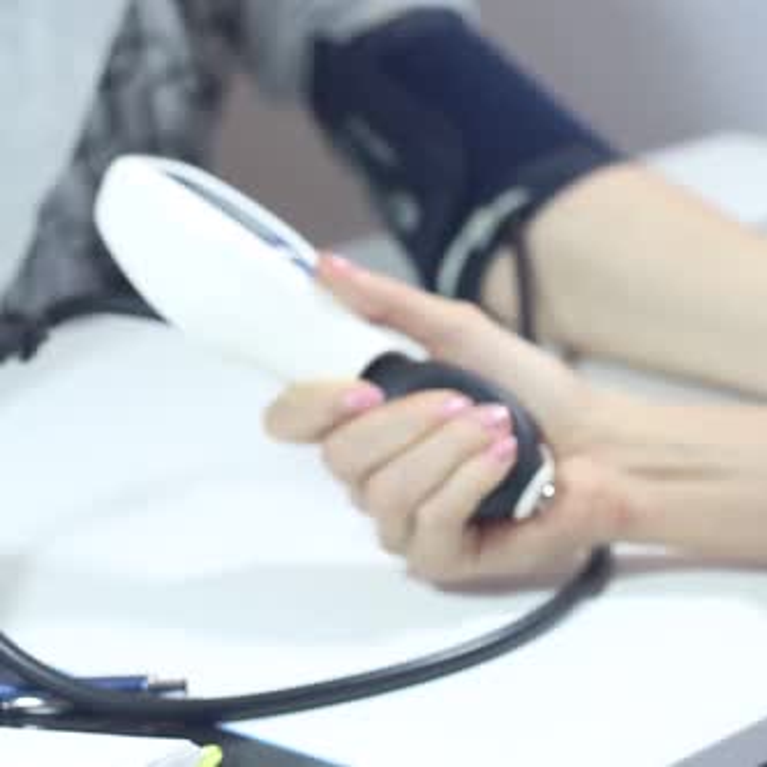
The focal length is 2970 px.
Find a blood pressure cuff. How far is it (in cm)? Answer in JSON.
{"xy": [447, 139], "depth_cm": 148.8}
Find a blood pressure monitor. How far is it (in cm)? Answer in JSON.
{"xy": [276, 303], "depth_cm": 119.1}
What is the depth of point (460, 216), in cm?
147.5
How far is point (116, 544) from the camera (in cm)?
121.8
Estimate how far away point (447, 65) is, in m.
1.512
